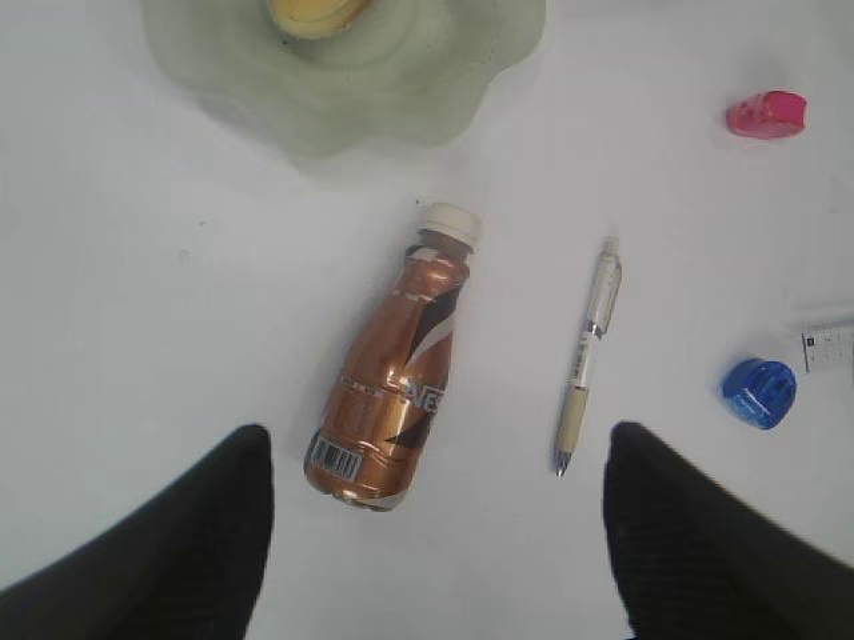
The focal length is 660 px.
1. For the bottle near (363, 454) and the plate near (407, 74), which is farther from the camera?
The plate
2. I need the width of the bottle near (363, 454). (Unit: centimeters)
5.0 cm
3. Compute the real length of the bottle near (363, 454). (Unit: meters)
0.163 m
